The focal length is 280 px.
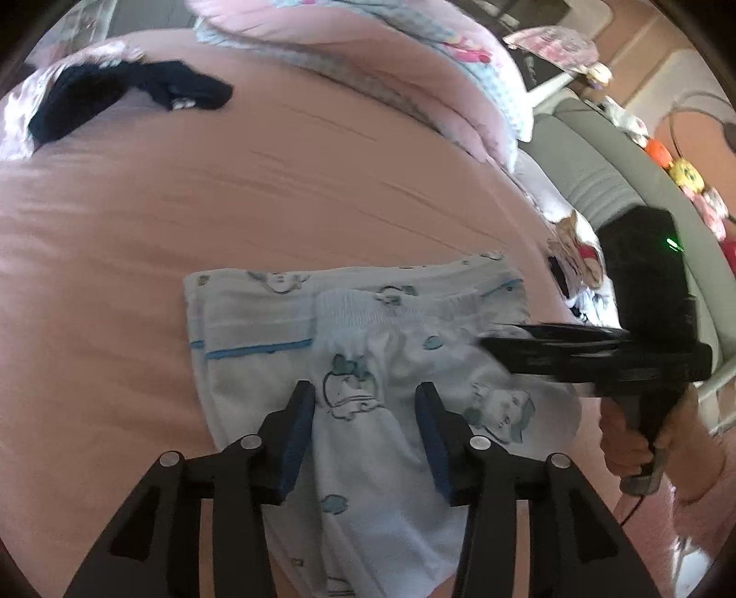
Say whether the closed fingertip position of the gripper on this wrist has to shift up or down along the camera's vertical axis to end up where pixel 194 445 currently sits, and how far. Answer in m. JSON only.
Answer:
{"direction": "down", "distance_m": 0.026}

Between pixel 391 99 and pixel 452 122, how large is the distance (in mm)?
166

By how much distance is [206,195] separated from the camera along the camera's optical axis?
0.603 ft

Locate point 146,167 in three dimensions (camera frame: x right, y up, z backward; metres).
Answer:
(-0.186, 0.126, -0.166)

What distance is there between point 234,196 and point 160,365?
0.14 m

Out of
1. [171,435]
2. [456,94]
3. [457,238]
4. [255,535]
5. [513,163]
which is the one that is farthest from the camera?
[513,163]

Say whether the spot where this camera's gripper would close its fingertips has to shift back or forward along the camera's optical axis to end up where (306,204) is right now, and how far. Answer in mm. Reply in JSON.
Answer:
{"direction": "forward", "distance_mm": 98}

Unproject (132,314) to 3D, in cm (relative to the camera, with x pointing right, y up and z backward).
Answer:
(-12.8, 0.0, -11.9)

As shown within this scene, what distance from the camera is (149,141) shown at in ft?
0.58

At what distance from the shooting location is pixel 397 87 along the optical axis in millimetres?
501

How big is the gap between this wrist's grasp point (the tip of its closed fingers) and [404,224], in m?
0.20

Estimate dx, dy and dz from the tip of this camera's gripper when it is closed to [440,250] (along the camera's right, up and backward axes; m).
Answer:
(0.081, 0.101, -0.156)

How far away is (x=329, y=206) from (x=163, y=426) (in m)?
0.21

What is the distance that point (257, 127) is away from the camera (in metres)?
0.26

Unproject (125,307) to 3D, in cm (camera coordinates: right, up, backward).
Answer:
(-13.4, 0.4, -11.8)

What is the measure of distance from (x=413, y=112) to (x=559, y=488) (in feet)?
2.45

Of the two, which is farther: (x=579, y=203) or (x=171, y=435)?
(x=579, y=203)

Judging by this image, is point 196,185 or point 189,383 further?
point 196,185

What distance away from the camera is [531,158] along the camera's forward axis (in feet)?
3.62

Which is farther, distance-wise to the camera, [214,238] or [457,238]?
[457,238]

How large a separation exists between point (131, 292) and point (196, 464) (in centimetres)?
11.8

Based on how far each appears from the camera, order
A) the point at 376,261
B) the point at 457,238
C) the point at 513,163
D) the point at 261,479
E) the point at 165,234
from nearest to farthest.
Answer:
1. the point at 261,479
2. the point at 165,234
3. the point at 376,261
4. the point at 457,238
5. the point at 513,163

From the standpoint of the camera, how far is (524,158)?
3.320ft

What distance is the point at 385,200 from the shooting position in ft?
0.94

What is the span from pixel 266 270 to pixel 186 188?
0.10 m

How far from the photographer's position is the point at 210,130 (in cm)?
22.5

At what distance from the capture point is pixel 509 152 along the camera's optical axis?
0.66 m
